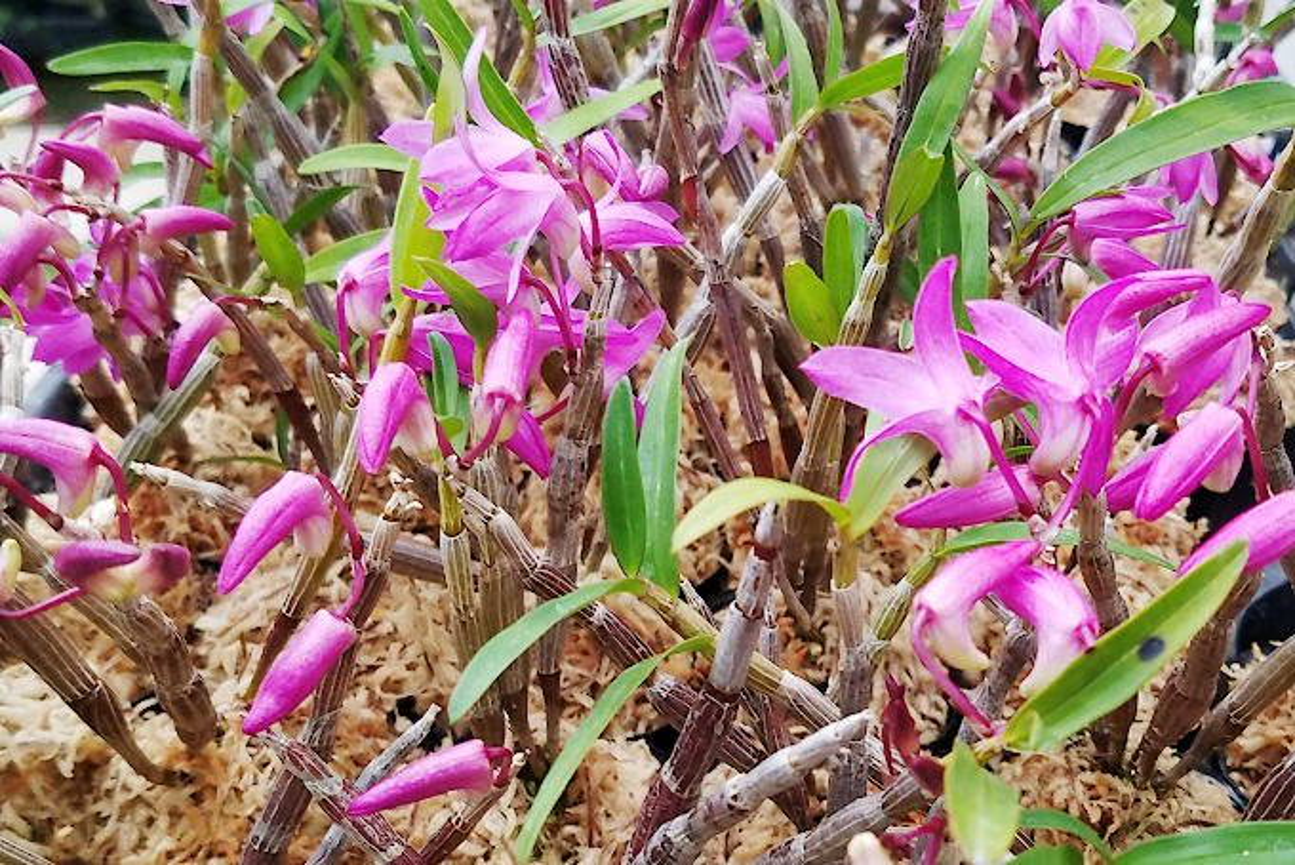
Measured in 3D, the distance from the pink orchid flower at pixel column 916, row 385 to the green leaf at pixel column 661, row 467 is 7.1 centimetres.
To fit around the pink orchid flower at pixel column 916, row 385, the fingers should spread 3.6 centimetres.
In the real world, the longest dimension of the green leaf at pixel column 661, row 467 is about 5.4 centimetres.
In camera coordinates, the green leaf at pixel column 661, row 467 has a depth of 42.6 centimetres.
